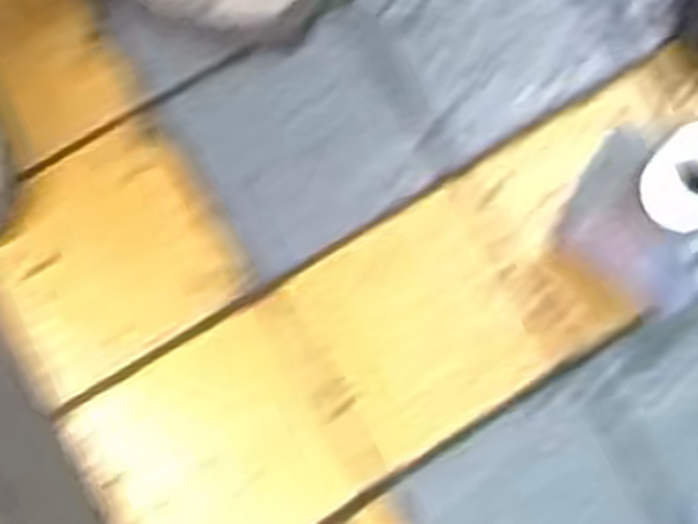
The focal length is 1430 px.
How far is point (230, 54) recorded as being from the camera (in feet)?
3.285

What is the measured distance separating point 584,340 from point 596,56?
0.671ft

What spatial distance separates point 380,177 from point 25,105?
249 millimetres

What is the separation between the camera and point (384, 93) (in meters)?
1.011

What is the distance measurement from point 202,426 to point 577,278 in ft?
0.881

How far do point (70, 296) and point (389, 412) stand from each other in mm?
227

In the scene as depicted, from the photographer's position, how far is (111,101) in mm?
1005

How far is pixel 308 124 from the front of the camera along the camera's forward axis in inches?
39.49

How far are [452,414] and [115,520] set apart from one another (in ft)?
0.748

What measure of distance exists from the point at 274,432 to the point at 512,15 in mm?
341

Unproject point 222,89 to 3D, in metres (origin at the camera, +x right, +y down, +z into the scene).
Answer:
(-0.087, -0.120, 1.001)

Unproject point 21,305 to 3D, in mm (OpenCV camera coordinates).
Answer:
(-219, 28, 989)

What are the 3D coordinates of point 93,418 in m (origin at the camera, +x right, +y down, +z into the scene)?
(-0.167, 0.102, 0.968)

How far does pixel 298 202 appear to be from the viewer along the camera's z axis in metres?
0.994

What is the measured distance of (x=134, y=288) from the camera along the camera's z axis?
980mm

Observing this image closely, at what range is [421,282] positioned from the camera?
0.983m

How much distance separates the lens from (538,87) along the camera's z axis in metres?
1.005

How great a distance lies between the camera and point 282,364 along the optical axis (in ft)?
3.166
